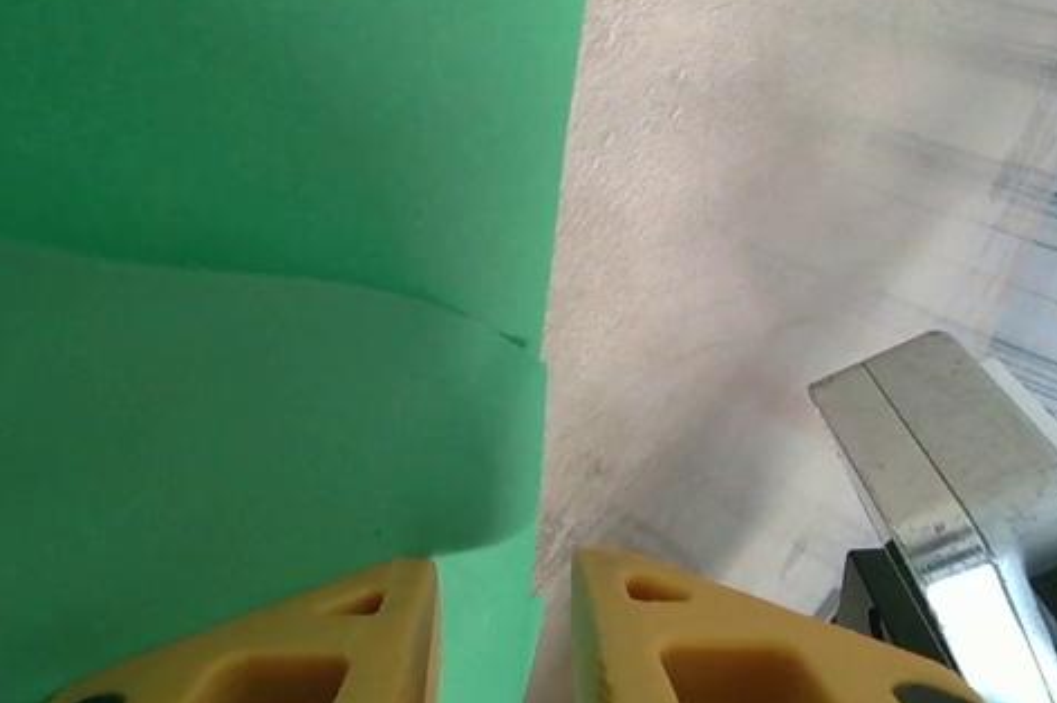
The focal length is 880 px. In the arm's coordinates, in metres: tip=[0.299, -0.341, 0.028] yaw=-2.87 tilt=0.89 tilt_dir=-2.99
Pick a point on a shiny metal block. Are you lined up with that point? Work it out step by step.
Shiny metal block: at (948, 477)
Going straight down, the gripper lands at: (455, 559)
Offset right in the picture ≈ 0.055 m
Offset up in the picture ≈ -0.006 m (measured in the arm's xy plane; from this camera angle, the point appears above the landing spot)
Picture right, in the arm's axes = (cos(yaw), sin(yaw)) = (cos(-2.87), sin(-2.87)) = (-0.963, -0.268)
Picture up, in the arm's axes = (-sin(yaw), cos(yaw)) = (0.268, -0.963)
Move = offset right · picture right + offset up · picture up = 0.055 · (-0.963, -0.268) + (-0.006) · (0.268, -0.963) = (-0.055, -0.009) m
New position = tip + move = (0.299, -0.341) + (-0.055, -0.009) = (0.244, -0.350) m
Length of the move = √((-0.055)² + (-0.009)²) = 0.056 m
Lined up (within 0.02 m)? 0.056 ≥ 0.02, so no
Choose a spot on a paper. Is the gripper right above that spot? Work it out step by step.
Paper: at (164, 75)
Going straight down, the gripper lands at: (455, 559)
Offset right in the picture ≈ -0.022 m
Offset up in the picture ≈ 0.060 m
Picture right, in the arm's axes = (cos(yaw), sin(yaw)) = (cos(-2.87), sin(-2.87)) = (-0.963, -0.268)
Picture up, in the arm's axes = (-sin(yaw), cos(yaw)) = (0.268, -0.963)
Move = offset right · picture right + offset up · picture up = -0.022 · (-0.963, -0.268) + 0.060 · (0.268, -0.963) = (0.037, -0.052) m
New position = tip + move = (0.299, -0.341) + (0.037, -0.052) = (0.336, -0.393) m
Length of the move = √(0.037² + (-0.052)²) = 0.064 m
Lined up (within 0.02 m)? 0.064 ≥ 0.02, so no
